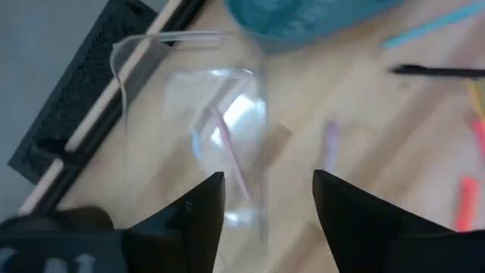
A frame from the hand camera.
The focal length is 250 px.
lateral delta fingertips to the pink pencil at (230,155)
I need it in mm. 32 to the left
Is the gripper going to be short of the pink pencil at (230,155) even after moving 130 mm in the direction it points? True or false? True
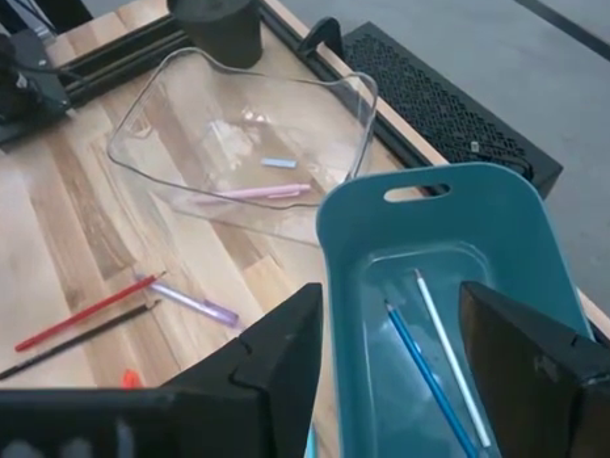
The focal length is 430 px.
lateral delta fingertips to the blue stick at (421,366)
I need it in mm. 56 to the right
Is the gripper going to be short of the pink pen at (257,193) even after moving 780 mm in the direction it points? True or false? False
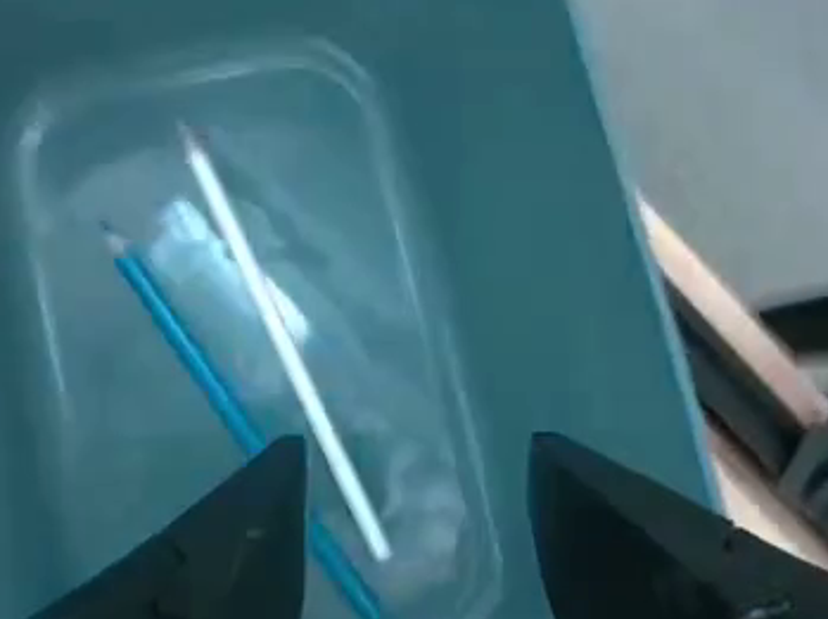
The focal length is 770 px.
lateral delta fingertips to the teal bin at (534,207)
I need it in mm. 43 to the right
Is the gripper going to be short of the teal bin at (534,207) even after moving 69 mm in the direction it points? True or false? True
